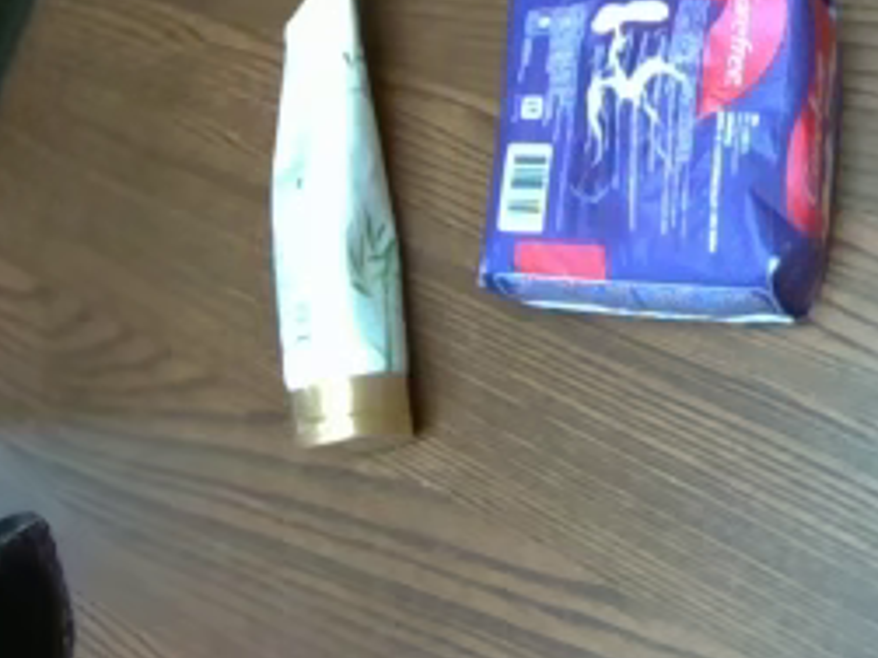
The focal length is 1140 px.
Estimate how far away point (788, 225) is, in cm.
38.3
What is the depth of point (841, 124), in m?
0.43
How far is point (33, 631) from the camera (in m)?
0.09
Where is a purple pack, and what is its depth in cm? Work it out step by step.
Position in the image: (669, 68)
Endpoints: (500, 115), (835, 143)
Span in pixels = sqrt((835 - 500)^2 + (143 - 115)^2) = 336 px
Physical span ≈ 12.6 cm
Distance from the camera = focal length * physical span / span in pixels = 1140 * 12.6 / 336 = 42.8 cm
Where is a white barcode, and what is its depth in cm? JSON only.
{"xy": [522, 208], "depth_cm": 42.1}
